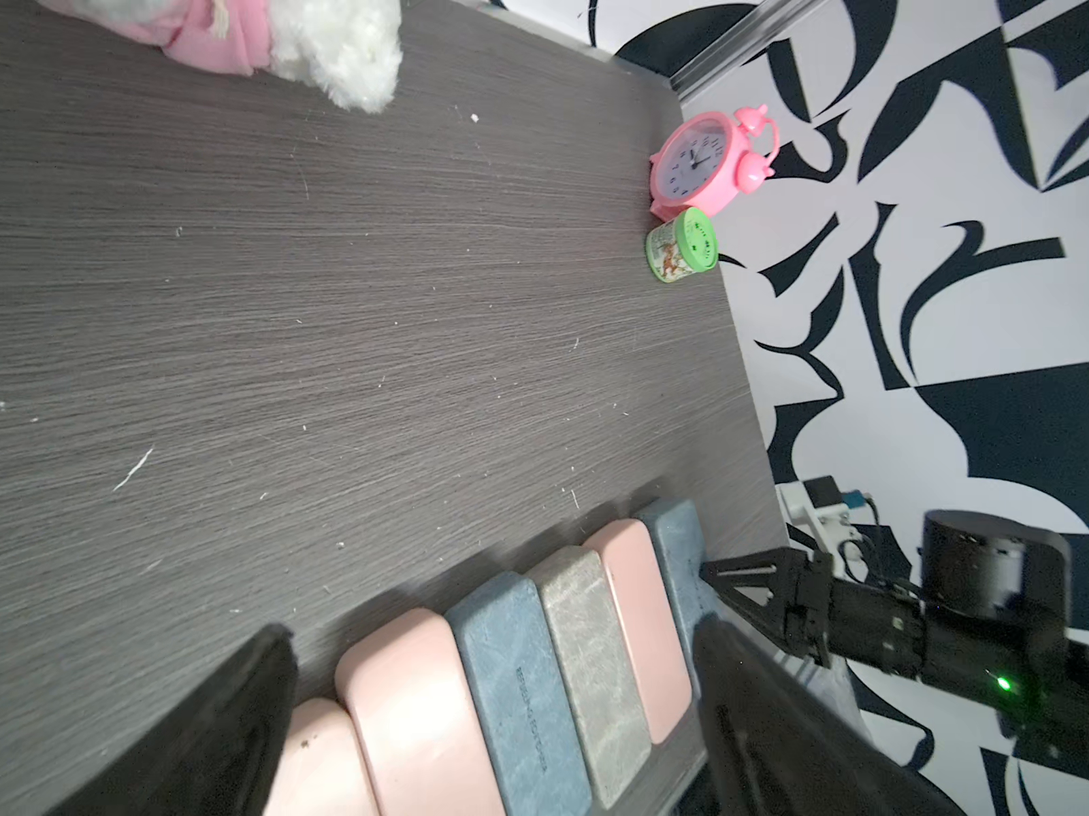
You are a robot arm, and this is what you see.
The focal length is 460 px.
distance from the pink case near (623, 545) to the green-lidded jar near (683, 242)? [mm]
312 millimetres

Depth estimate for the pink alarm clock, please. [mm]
509 millimetres

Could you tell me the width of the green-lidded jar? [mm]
78 millimetres

